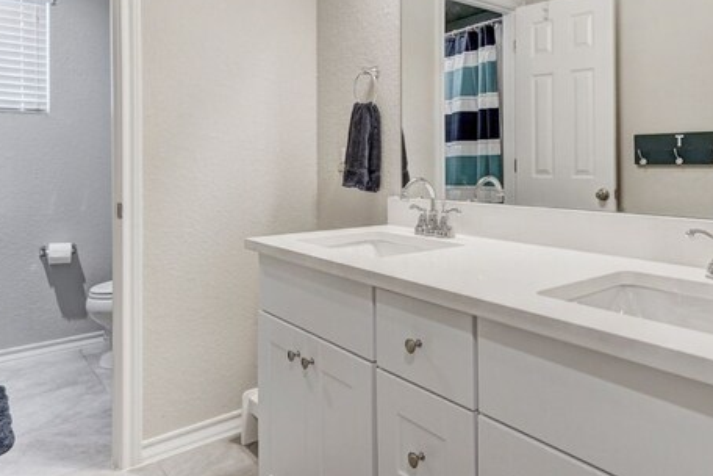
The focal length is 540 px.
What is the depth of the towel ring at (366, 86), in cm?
221.5
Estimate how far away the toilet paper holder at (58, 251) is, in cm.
307.6
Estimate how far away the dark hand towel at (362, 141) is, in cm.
216.0
